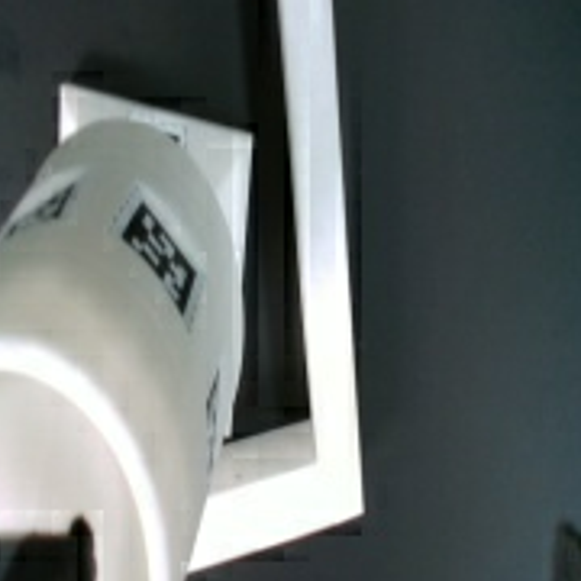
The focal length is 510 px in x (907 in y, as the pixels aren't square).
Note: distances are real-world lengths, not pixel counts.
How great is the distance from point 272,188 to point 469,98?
0.322 ft

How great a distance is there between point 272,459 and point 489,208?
0.129 meters

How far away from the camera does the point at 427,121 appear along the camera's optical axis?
0.247 meters

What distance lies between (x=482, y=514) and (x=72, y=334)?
243 mm

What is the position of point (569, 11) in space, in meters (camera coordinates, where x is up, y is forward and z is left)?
(0.075, 0.245, -0.133)

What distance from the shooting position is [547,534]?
286mm

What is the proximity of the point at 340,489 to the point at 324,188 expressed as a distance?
0.268 feet

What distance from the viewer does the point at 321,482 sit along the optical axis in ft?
0.789

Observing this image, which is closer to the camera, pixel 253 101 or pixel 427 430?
pixel 253 101

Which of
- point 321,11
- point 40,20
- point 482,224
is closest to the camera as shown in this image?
point 321,11

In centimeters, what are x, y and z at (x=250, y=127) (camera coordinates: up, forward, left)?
(4.3, 24.1, 1.9)

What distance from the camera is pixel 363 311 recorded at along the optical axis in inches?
10.21

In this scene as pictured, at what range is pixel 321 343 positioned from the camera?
0.229 meters

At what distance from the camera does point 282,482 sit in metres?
0.239

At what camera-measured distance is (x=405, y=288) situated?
10.21 inches

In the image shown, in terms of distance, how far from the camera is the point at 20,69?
0.753 feet

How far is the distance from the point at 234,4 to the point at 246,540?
5.53 inches

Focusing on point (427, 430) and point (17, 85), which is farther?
point (427, 430)

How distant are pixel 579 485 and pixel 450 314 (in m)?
0.097

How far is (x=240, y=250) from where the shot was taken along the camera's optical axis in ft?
0.744

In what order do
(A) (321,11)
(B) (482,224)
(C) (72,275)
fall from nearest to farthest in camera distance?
(C) (72,275), (A) (321,11), (B) (482,224)

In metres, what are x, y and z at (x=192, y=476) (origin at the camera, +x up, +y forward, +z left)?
(-0.025, 0.122, 0.024)
